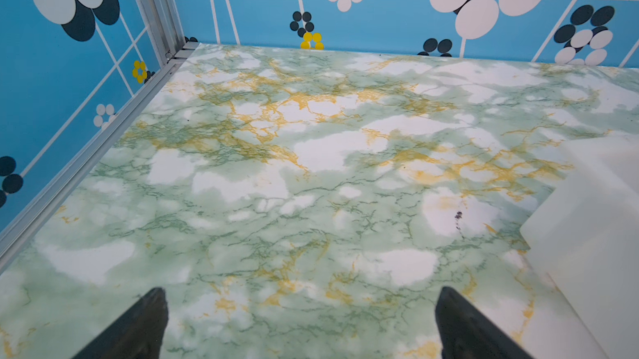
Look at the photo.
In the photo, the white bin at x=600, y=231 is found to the right of the gripper.
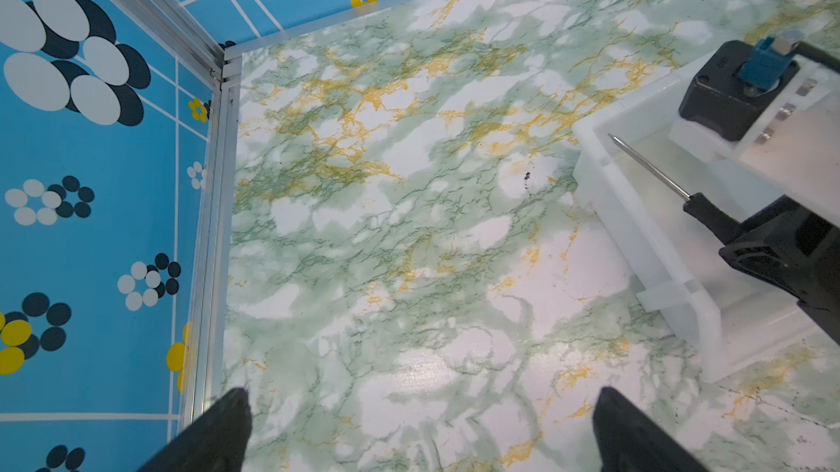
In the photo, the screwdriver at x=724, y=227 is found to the right of the gripper.
